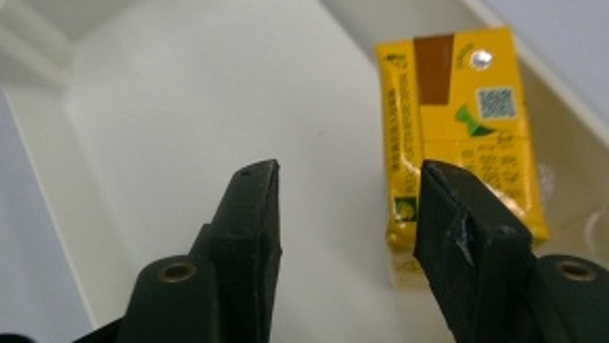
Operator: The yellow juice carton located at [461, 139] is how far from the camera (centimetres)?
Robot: 12.7 cm
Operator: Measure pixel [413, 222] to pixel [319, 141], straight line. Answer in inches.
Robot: 5.3 in
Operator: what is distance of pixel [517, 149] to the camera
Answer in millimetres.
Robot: 122 mm
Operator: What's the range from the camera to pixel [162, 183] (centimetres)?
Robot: 25.8 cm
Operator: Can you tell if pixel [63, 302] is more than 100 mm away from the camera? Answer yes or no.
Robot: yes
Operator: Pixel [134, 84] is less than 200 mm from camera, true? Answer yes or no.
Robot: no
